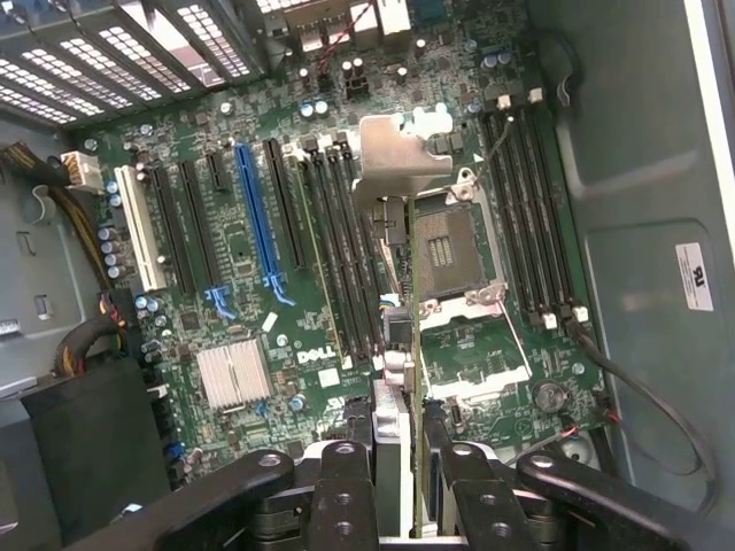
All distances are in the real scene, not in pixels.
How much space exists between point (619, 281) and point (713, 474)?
0.107 meters

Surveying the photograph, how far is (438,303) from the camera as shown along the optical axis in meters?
0.306

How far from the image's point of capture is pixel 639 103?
21.1 centimetres

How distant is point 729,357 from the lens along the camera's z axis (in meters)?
0.185

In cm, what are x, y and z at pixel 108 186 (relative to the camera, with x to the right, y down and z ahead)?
(-17.9, -6.6, 31.2)

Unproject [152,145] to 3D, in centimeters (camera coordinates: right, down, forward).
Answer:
(-14.9, -9.5, 31.3)

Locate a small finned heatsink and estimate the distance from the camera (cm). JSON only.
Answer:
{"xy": [233, 373], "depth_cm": 31.3}

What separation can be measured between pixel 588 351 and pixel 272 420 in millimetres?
214

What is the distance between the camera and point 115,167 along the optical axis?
31.5 centimetres

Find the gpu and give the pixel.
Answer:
[393,389]

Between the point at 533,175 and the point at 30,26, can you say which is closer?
the point at 30,26

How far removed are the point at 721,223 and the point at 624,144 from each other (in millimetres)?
75

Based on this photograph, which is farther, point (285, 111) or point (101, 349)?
point (285, 111)

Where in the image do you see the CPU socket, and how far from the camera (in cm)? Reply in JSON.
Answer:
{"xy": [442, 248], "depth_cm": 30.6}

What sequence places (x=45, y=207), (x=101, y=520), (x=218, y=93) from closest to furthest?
(x=101, y=520)
(x=45, y=207)
(x=218, y=93)

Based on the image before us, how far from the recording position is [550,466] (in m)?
0.100

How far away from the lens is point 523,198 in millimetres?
302

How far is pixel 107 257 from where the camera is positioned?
0.314 m

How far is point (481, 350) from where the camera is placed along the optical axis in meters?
0.311

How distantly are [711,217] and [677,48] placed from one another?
6.9cm
